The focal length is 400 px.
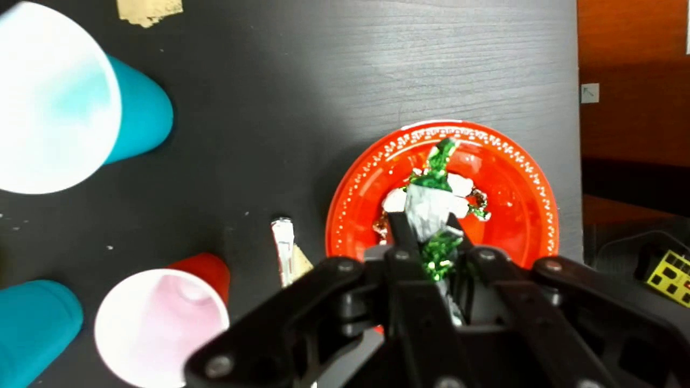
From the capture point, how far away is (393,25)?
0.323m

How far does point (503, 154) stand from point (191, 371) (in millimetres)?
272

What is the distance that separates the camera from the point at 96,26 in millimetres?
310

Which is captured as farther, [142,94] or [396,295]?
[142,94]

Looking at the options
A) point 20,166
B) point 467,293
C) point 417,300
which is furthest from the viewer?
point 20,166

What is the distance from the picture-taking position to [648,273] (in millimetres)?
1247

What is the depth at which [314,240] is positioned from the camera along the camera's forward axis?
34.4 centimetres

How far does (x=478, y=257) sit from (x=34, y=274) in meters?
0.375

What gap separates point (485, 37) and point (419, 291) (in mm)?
292

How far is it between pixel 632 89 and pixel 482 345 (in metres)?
1.353

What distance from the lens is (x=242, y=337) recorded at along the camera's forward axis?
0.091m

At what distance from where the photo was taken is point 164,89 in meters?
0.320

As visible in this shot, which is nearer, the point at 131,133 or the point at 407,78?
the point at 131,133

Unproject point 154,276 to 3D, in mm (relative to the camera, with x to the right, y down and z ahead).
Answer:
(-119, 50, 243)

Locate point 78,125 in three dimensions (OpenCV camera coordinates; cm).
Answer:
(-14.3, -3.7, 21.0)

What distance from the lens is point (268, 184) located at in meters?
0.335

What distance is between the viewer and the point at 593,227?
1201 millimetres
